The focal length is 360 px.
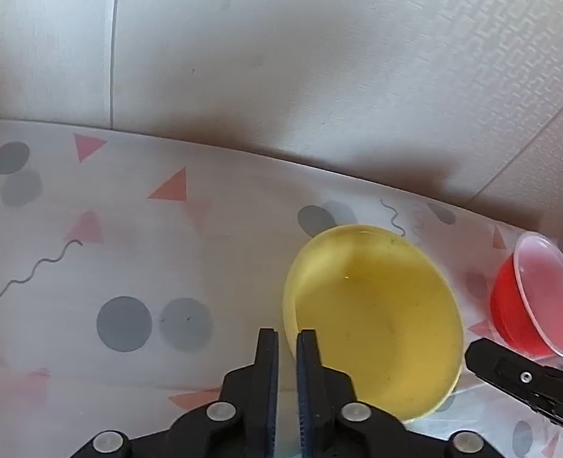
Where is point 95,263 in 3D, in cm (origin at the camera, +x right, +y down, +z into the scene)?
(-10.7, 1.9, 18.9)

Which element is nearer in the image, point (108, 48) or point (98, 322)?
point (98, 322)

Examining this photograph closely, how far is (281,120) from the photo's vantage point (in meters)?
0.273

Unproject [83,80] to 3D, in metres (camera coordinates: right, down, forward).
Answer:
(-0.139, -0.105, 0.213)

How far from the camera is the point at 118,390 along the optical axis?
0.157 m

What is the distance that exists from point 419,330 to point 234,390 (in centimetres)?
15.2

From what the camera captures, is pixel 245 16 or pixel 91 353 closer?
pixel 91 353

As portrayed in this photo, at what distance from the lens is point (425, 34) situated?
21.3 centimetres

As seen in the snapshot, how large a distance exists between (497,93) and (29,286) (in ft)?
1.221

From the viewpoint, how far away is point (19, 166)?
20.1 cm

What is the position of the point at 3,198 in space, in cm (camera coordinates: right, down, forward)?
(-18.2, -2.2, 18.6)

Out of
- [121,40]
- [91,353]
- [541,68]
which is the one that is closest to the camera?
[91,353]

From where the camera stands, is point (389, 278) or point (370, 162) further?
point (370, 162)

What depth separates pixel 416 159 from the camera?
327mm

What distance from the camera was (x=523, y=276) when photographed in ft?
0.935

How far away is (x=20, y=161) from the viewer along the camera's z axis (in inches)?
8.04

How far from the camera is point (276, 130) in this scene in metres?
0.282

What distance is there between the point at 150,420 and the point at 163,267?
8.7 centimetres

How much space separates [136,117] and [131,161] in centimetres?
4.0

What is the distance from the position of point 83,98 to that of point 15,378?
0.193m

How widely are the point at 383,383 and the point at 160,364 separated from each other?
0.125 meters

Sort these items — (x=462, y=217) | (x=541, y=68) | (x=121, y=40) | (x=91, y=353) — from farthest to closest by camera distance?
(x=462, y=217)
(x=541, y=68)
(x=121, y=40)
(x=91, y=353)

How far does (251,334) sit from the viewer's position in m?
0.198
